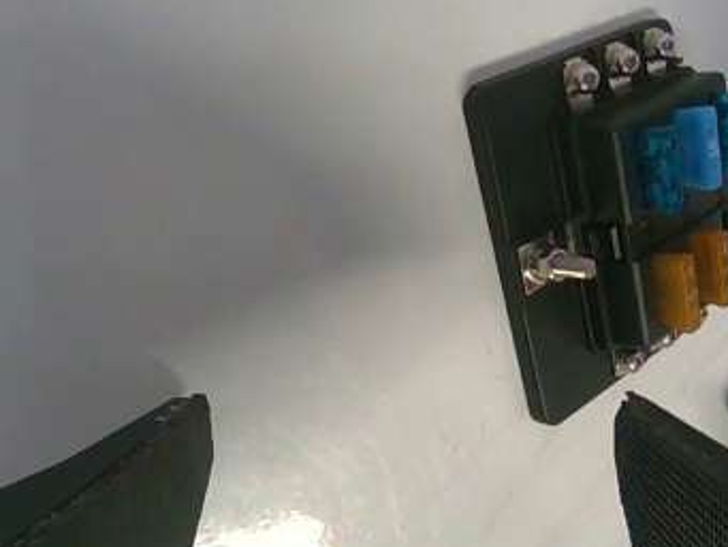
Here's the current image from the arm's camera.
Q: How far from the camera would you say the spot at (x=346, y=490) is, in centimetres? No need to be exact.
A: I'd estimate 18 centimetres.
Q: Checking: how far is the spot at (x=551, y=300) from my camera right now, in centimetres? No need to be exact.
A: Around 20 centimetres.
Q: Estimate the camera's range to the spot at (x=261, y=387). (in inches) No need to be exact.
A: The depth is 6 inches.
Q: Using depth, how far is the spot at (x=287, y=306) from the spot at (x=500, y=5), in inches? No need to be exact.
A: It's about 3 inches.
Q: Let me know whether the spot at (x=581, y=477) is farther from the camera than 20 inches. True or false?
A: false
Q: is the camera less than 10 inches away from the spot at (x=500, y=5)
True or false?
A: true
